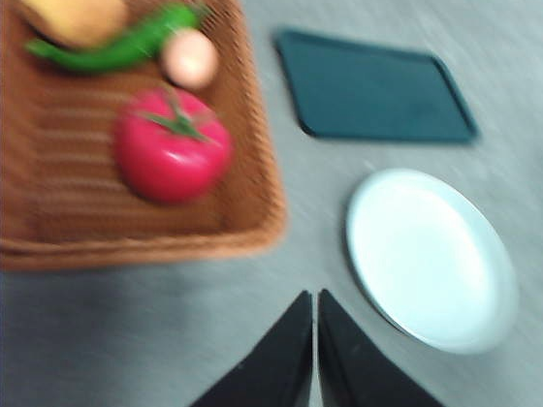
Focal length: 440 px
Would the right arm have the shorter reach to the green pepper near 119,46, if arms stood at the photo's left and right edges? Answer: no
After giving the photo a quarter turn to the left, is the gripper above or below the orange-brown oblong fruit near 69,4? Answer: above
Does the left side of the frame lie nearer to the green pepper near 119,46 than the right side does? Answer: yes
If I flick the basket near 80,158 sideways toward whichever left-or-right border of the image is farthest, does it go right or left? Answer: right
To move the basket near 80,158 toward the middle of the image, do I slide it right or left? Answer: right
